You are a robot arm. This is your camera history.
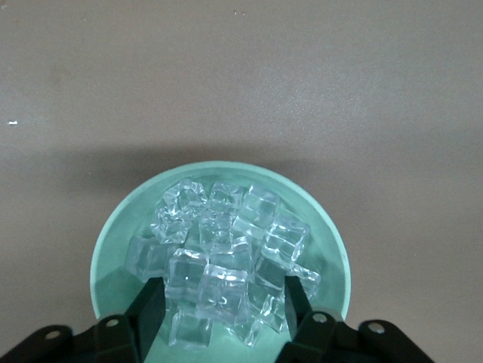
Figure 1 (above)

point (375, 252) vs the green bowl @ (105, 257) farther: point (375, 252)
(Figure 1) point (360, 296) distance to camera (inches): 8.2
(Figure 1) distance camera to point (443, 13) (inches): 7.0
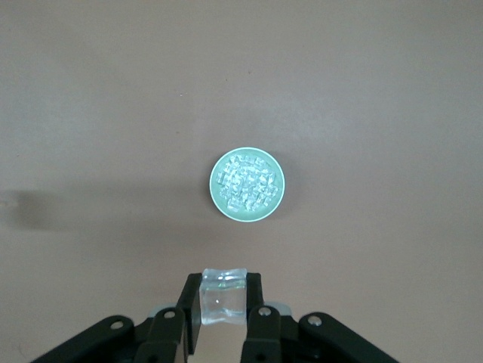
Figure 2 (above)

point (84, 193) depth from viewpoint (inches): 22.9
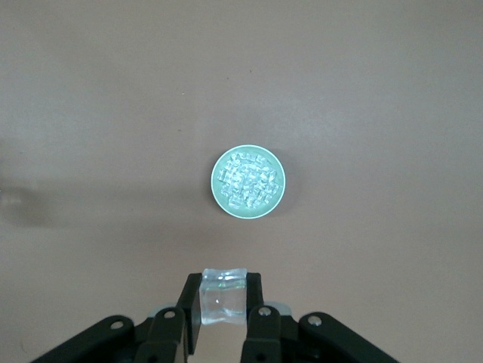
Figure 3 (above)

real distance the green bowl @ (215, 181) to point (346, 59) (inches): 13.5
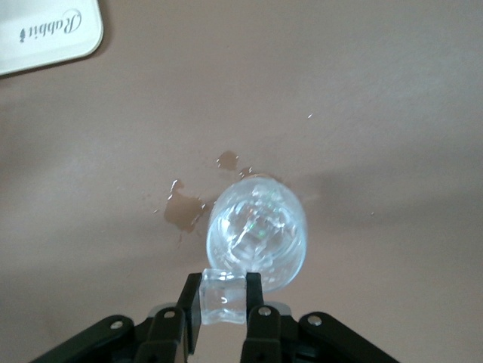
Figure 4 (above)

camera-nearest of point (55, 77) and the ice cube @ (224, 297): ice cube @ (224, 297)
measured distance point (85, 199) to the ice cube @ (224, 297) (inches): 13.1
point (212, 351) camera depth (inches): 16.2
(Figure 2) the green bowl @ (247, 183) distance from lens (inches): 21.7
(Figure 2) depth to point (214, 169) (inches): 20.6
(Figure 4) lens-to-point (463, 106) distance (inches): 13.8
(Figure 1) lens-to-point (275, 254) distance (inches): 7.0
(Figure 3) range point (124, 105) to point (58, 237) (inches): 12.0
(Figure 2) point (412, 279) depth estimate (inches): 23.4
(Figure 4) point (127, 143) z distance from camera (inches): 15.4
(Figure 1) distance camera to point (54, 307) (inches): 8.3
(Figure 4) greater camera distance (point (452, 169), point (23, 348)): point (23, 348)
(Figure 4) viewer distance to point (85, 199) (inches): 15.9
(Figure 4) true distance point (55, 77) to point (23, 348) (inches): 15.8
